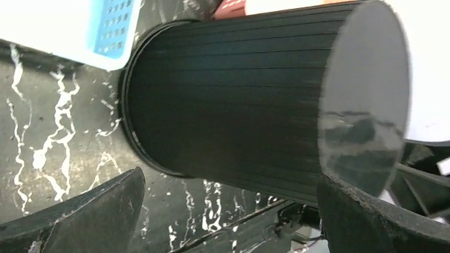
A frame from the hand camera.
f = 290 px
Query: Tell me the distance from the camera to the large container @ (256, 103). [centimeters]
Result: Its depth is about 22.9 centimeters.
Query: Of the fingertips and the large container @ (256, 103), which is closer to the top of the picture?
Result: The large container @ (256, 103) is nearer the top of the picture than the fingertips.
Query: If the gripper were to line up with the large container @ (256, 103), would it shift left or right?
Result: Looks like right.
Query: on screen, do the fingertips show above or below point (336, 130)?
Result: In the photo, the fingertips are below point (336, 130).
